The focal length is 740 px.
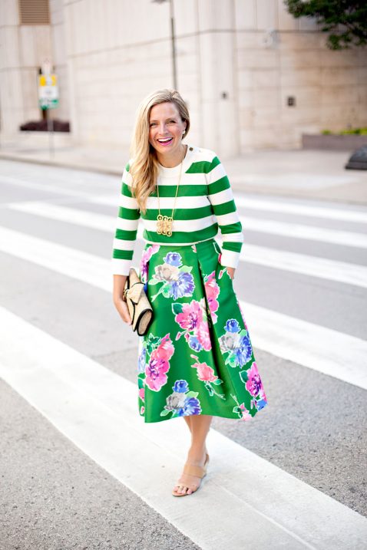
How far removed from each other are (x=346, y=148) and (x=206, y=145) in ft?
13.7

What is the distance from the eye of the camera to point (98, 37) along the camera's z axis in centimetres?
2697

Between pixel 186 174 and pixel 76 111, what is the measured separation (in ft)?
88.5

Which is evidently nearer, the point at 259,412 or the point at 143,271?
the point at 143,271

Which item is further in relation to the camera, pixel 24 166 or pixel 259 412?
pixel 24 166

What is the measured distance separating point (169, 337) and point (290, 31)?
21.3m

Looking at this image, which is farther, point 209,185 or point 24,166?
point 24,166

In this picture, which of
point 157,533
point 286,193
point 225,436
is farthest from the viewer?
point 286,193

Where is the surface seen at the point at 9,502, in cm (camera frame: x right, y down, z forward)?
(-84, 110, 360)

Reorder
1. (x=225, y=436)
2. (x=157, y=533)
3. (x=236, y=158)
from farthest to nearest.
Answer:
(x=236, y=158) > (x=225, y=436) > (x=157, y=533)

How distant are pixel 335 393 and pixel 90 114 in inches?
991

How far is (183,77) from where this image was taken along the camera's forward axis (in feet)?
74.7

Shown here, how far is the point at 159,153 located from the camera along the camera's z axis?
354 cm

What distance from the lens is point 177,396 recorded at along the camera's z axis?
362 cm

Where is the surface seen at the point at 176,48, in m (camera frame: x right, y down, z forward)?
(-0.22, -6.98, 22.89)

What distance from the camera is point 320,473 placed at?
377cm

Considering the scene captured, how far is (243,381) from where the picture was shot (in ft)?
11.7

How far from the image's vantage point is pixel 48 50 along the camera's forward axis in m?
36.6

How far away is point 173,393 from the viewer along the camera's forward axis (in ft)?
11.8

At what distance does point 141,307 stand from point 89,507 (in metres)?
0.98

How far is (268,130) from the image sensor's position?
23391 mm

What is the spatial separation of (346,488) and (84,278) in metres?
5.06

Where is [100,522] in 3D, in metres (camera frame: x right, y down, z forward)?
(-0.38, 1.13, 3.39)
